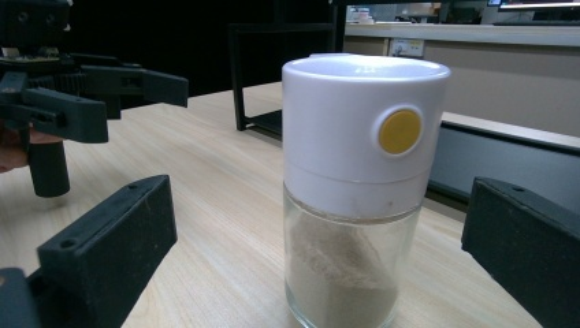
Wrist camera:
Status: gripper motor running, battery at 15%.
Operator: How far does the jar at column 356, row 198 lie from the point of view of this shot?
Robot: Looks like 4.2in.
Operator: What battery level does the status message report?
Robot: The status message reports a battery level of 15%.
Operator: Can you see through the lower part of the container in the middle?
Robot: Yes, the lower part of the container is see-through.
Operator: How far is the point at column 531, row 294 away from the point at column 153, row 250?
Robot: I'd say 3.9in.
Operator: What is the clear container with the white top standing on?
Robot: A light wooden table
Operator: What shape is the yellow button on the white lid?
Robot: The yellow button is round.
